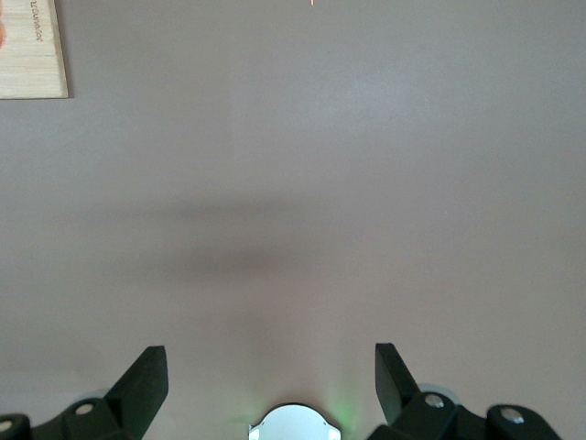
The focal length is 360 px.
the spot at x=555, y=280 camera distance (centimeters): 64
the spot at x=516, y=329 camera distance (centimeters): 66
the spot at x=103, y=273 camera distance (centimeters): 67
